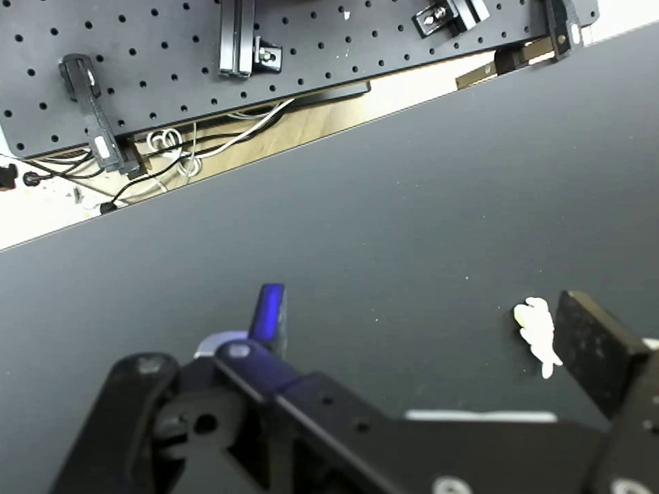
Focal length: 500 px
* **point 77,288 distance from lens (m):** 0.493
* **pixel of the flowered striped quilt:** no flowered striped quilt in this image
* **d(point 385,186, the dark counter located at 382,226) (m):** 0.044
* **small white animal figurine (x, y):** 535,331
